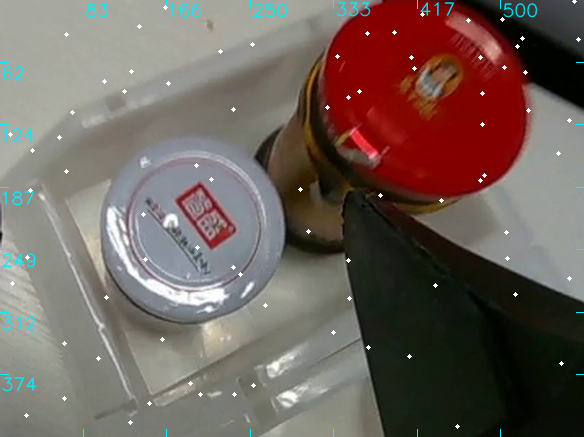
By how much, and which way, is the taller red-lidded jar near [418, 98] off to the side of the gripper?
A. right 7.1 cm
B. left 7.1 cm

A. right 7.1 cm

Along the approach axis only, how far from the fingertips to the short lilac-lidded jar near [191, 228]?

2.7 cm.

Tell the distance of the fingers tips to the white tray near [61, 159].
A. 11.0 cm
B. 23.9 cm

A. 11.0 cm

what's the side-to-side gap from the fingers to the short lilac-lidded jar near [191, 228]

Right 0.4 cm.

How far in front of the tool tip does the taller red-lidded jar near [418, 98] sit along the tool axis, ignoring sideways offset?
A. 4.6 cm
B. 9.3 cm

A. 4.6 cm

